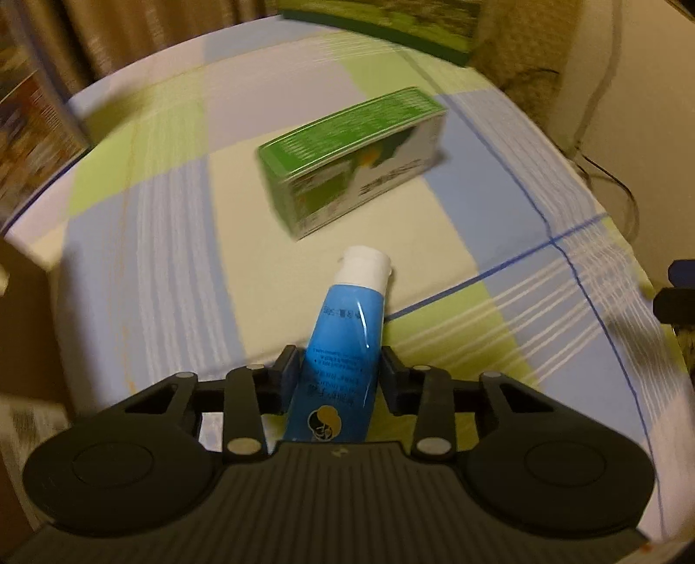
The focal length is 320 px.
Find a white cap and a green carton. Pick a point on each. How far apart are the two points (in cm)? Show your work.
White cap: pixel (365, 267), depth ≈ 16.3 cm
Green carton: pixel (343, 159), depth ≈ 16.0 cm
Offset in the image plane ≈ 5.7 cm
Depth offset = 16.3 - 16.0 = 0.3 cm
Straight-line distance = √(offset in the image plane² + depth offset²) = √(5.7² + 0.3²) = 5.7 cm
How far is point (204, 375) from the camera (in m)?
0.160
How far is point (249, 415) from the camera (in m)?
0.073
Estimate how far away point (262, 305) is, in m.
0.179
